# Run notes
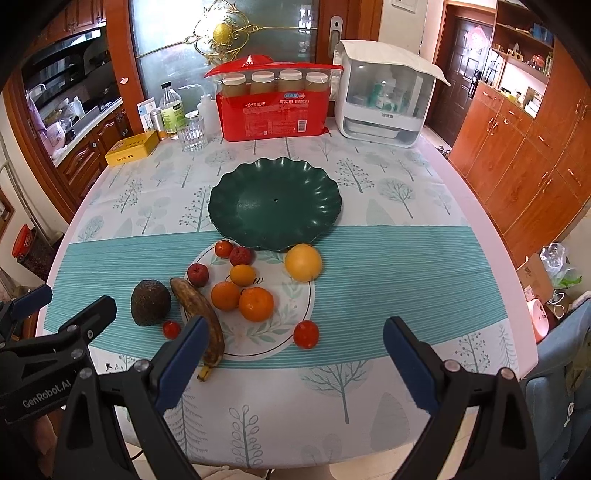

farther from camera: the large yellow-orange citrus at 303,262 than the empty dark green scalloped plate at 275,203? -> nope
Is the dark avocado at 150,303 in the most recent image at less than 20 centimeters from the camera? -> nope
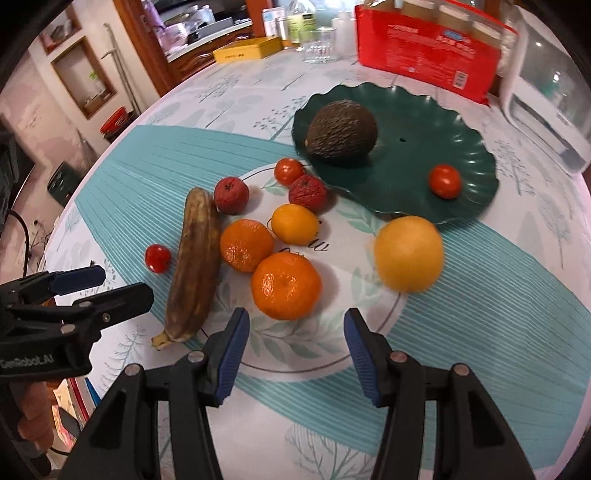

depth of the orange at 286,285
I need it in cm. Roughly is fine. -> 14 centimeters
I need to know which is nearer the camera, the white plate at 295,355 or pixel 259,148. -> the white plate at 295,355
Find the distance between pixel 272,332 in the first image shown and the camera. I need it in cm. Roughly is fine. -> 29 centimeters
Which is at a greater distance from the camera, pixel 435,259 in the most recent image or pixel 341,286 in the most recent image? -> pixel 341,286 in the most recent image
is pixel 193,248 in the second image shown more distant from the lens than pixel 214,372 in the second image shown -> yep
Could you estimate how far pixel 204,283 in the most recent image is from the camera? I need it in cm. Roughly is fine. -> 16 centimeters
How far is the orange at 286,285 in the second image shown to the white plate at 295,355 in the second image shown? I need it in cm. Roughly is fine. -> 6 centimeters
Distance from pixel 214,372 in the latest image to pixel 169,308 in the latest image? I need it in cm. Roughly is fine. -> 10 centimeters
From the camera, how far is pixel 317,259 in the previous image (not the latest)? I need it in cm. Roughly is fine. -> 31 centimeters
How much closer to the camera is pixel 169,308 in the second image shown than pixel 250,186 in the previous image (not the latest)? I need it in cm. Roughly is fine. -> 29 centimeters
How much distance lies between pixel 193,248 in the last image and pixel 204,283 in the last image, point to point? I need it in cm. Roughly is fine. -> 3 centimeters
